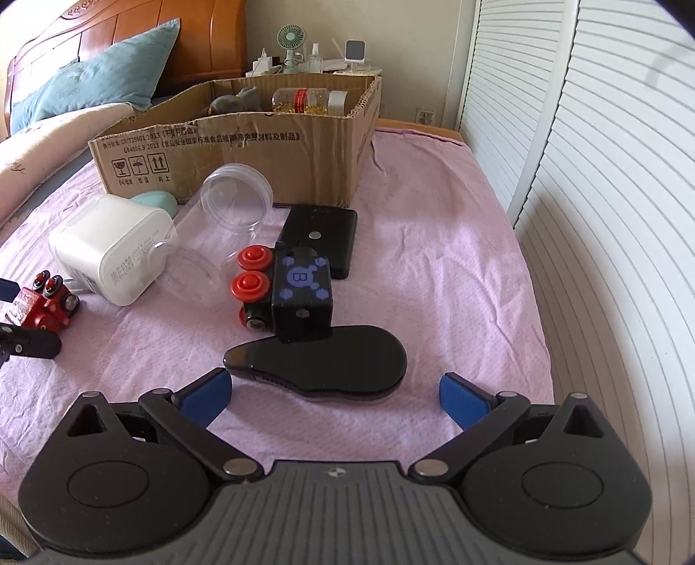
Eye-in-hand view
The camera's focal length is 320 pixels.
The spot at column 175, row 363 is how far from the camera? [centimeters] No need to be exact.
16

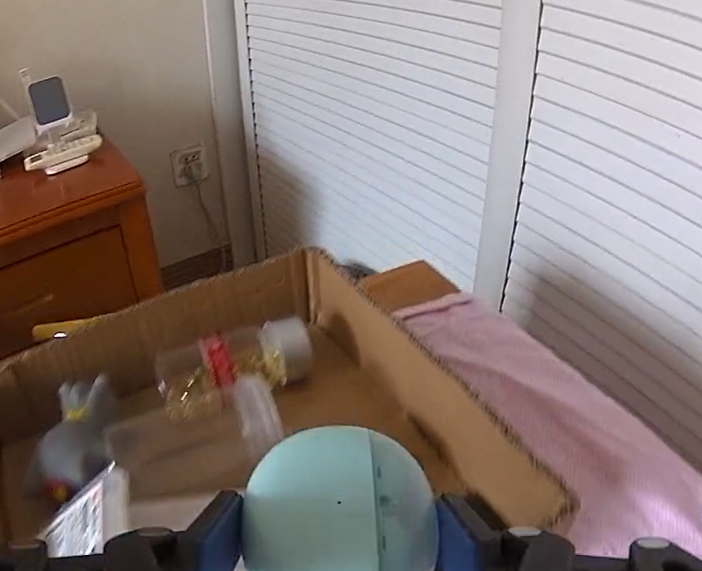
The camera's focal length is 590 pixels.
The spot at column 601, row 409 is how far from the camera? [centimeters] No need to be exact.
36

